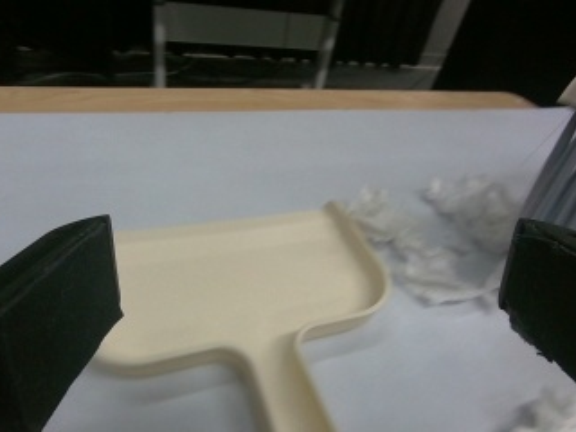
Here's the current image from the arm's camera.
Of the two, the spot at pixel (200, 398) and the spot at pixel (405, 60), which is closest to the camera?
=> The spot at pixel (200, 398).
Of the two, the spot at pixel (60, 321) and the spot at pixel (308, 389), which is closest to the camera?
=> The spot at pixel (60, 321).
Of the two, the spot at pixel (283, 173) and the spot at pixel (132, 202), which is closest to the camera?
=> The spot at pixel (132, 202).
